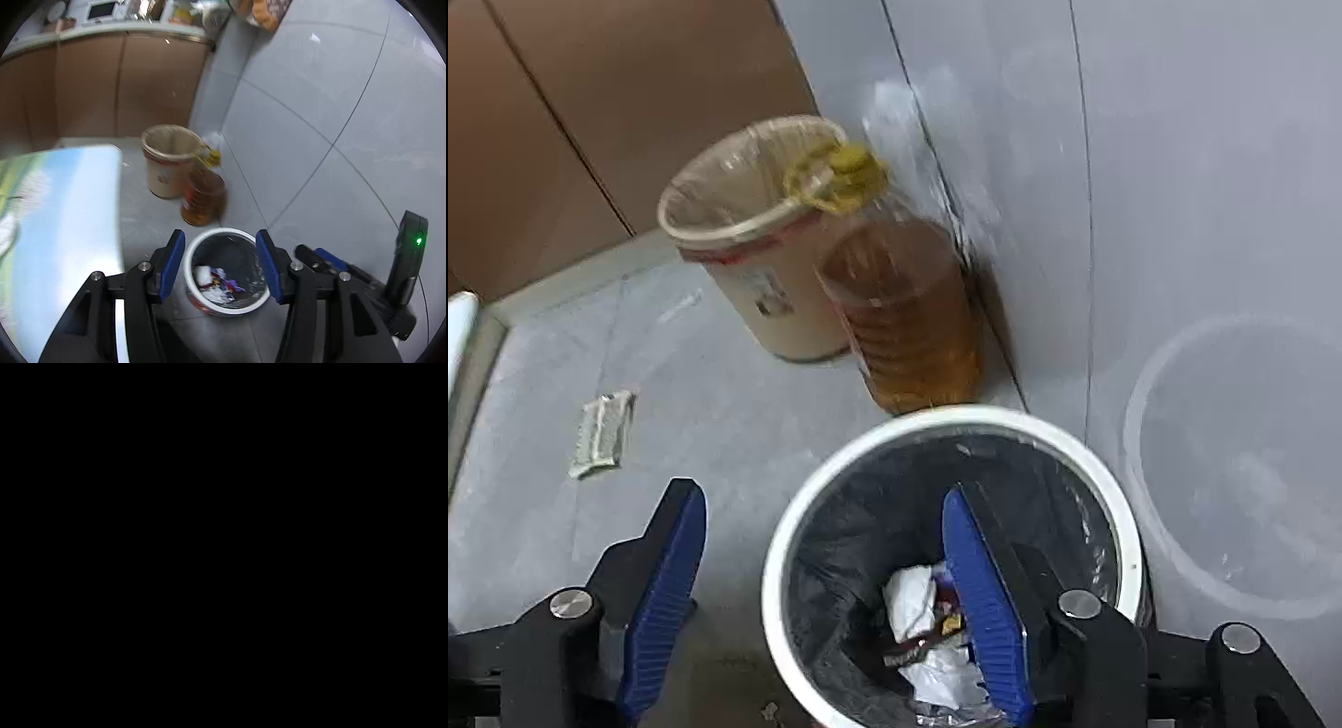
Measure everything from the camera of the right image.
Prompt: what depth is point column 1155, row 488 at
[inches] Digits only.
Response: 11.3

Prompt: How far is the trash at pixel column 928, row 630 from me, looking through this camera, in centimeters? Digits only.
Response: 42.6

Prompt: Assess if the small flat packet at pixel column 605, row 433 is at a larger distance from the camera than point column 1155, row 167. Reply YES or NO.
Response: YES

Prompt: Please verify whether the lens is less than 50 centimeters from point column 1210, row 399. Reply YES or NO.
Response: YES

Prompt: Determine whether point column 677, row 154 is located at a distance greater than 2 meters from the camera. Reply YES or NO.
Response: NO

